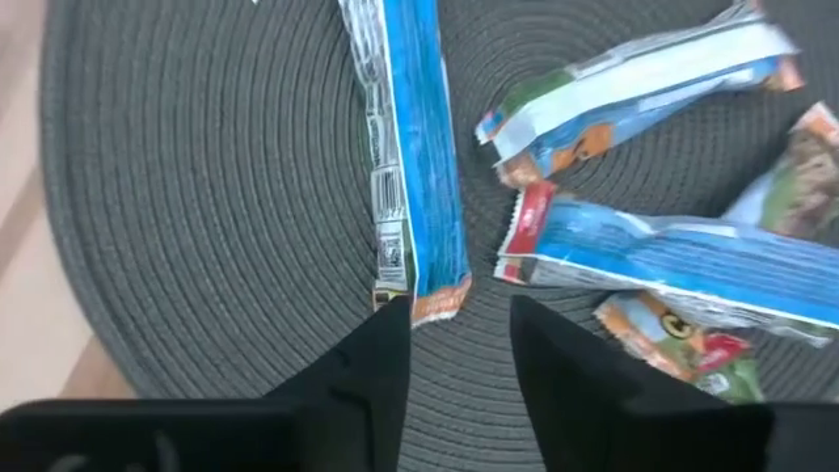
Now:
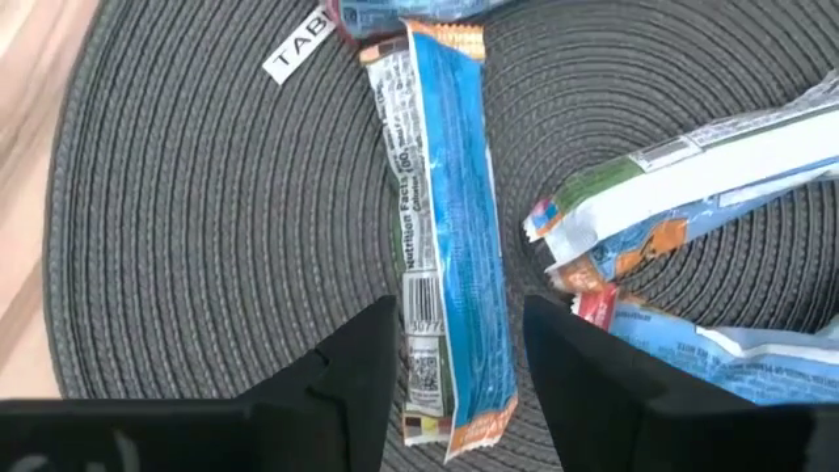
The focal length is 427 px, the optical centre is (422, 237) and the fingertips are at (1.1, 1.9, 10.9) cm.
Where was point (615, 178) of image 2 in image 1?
[551, 85]
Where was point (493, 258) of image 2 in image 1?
[447, 154]
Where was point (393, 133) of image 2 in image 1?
[359, 44]
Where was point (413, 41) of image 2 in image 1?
out of view
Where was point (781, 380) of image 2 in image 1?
[680, 248]
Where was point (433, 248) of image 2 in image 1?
[396, 146]
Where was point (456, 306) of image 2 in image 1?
[417, 195]
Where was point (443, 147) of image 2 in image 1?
[403, 56]
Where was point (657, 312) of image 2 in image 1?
[586, 203]
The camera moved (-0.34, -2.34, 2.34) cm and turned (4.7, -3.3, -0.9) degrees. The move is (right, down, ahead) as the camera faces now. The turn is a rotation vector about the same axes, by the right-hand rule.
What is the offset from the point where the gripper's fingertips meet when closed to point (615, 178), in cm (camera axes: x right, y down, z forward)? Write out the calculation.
In image 1: (551, 85)
Lens distortion: small
Corrected for the turn = (551, 85) rotated by (-4.7, 3.3, 0.9) degrees = (577, 123)
Shift in y = 123 − 178 = -55 px
Pixels from centre = 123 − 237 = -114 px
Depth = (focal length × move down − pixels from centre × move ahead) / shift = (427 × (-2.34) − (-114) × 2.34) / (-55) = (-999.18 − (-266.76)) / (-55) = -732.42 / (-55) = 13.3 cm
Right of the camera = (x − centre x) × depth / focal length = (615 − 422) × 13.3 / 427 = 6.0 cm
Down from the camera = (y − centre y) × depth / focal length = (178 − 237) × 13.3 / 427 = -1.8 cm
Offset = (right, down, depth) − fingertips = (6.0, -1.8, 13.3) − (1.1, 1.9, 10.9) = (4.9, -3.7, 2.4) cm
Between the fingers? no
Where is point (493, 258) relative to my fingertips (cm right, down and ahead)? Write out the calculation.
In image 1: (447, 154)
Lens distortion: small
Corrected for the turn = (447, 154) rotated by (-4.7, 3.3, 0.9) degrees = (472, 190)
Shift in y = 190 − 258 = -68 px
Pixels from centre = 190 − 237 = -47 px
Depth = (focal length × move down − pixels from centre × move ahead) / shift = (427 × (-2.34) − (-47) × 2.34) / (-68) = (-999.18 − (-109.98)) / (-68) = -889.2 / (-68) = 13.1 cm
Right of the camera = (x − centre x) × depth / focal length = (493 − 422) × 13.1 / 427 = 2.2 cm
Down from the camera = (y − centre y) × depth / focal length = (258 − 237) × 13.1 / 427 = 0.6 cm
Offset = (right, down, depth) − fingertips = (2.2, 0.6, 13.1) − (1.1, 1.9, 10.9) = (1.1, -1.3, 2.2) cm
Between the fingers? no
